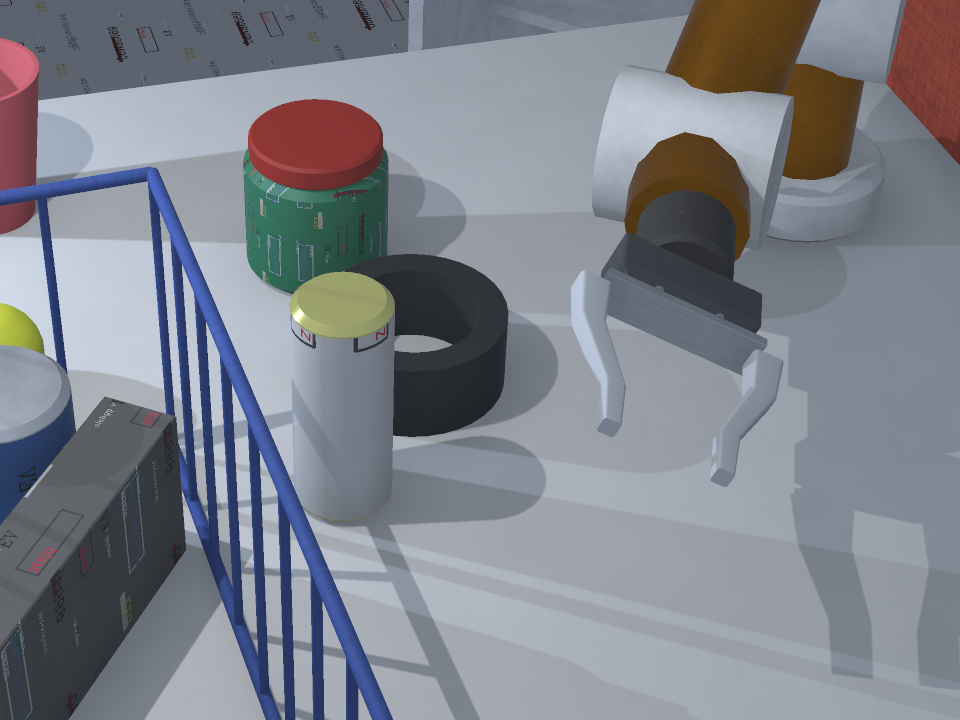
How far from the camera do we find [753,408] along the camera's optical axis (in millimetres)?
961

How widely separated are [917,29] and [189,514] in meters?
0.642

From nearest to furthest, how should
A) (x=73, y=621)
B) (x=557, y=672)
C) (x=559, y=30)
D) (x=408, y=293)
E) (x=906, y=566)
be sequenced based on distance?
(x=73, y=621)
(x=557, y=672)
(x=906, y=566)
(x=408, y=293)
(x=559, y=30)

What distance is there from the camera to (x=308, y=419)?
1.023 meters

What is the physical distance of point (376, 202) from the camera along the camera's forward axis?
1192 millimetres

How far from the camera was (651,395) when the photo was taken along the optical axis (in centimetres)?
115.9

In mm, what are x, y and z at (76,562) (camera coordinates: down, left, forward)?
(93, 186, 916)

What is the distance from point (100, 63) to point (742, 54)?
176.8 cm

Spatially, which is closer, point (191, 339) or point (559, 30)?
point (191, 339)

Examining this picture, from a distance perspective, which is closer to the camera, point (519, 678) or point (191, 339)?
point (519, 678)

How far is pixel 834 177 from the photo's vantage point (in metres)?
1.281

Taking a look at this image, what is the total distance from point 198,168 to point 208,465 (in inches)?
15.13

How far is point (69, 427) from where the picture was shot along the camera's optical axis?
3.216 ft

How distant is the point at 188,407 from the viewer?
1021 mm

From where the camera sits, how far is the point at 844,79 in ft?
4.048

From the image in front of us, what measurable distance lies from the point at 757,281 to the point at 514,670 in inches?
14.40

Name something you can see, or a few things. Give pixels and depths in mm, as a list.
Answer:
- can (342, 395): 1005 mm

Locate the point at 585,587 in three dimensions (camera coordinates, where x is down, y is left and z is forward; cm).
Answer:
(11.9, -5.5, 103.6)
